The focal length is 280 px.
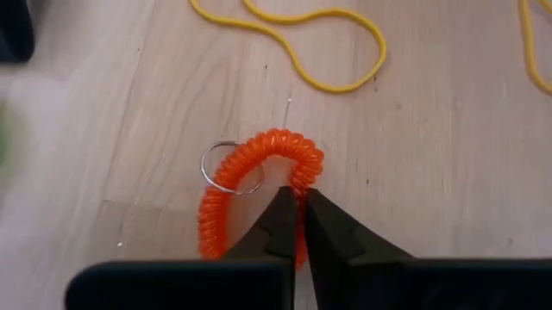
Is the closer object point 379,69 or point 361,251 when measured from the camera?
point 361,251

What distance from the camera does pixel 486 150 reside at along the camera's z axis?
109 millimetres

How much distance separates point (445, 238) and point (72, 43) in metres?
0.154

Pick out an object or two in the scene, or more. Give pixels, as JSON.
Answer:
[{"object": "small metal ring", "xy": [230, 168]}]

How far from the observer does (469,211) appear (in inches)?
4.08

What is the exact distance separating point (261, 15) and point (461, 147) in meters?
0.093

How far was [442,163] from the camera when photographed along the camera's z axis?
106mm

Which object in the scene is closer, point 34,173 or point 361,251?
point 361,251

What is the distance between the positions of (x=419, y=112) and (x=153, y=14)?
0.359ft

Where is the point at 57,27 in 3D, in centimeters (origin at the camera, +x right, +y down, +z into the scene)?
(-8.0, -4.7, 10.3)

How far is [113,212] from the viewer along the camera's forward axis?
0.093 metres

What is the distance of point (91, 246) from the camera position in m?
0.091

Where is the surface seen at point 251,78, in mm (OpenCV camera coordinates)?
(-9, -28, 105)

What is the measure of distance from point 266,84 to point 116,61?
0.056m

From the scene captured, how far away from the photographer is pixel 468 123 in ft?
0.361

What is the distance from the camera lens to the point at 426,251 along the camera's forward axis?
0.327ft

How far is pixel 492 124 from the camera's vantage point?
0.111 meters

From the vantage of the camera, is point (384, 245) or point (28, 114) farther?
point (28, 114)
